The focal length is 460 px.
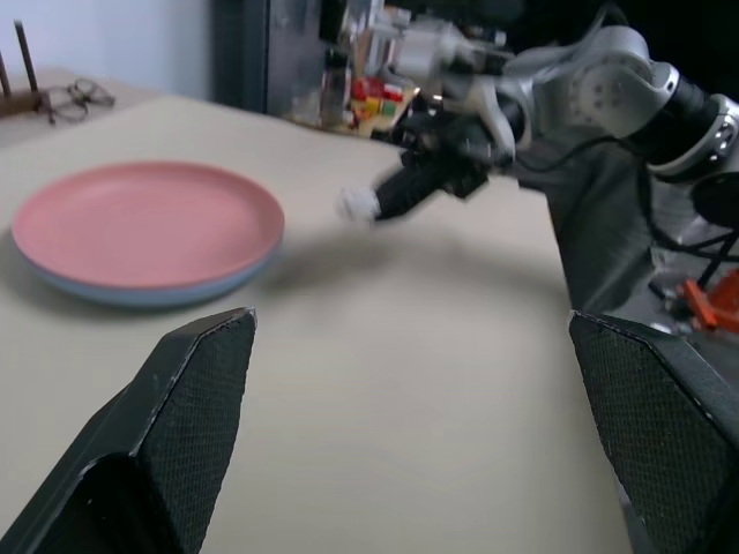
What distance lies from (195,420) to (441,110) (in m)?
0.284

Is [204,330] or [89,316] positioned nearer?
[204,330]

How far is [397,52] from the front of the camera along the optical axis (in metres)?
0.285

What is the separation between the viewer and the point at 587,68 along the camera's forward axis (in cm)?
31.1

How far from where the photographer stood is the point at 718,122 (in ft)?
1.011

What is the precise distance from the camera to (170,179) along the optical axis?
1.362 feet

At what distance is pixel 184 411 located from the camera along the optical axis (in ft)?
0.221

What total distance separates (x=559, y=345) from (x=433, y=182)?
0.517 feet

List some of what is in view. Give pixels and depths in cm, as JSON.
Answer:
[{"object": "light blue plate", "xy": [140, 296], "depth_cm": 27.9}]

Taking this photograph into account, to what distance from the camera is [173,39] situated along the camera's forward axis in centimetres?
95.1

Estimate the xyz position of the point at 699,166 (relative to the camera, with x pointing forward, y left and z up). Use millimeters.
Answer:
(326, -239, 84)

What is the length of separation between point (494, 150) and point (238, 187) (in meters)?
0.231

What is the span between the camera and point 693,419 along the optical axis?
0.063 metres

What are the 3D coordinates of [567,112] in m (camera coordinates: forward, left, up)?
(0.334, -0.146, 0.126)

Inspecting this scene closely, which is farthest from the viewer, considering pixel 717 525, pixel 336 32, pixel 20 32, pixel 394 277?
pixel 336 32

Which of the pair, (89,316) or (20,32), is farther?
(20,32)

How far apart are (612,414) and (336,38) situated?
1.393 meters

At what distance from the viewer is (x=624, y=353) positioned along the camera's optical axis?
0.082m
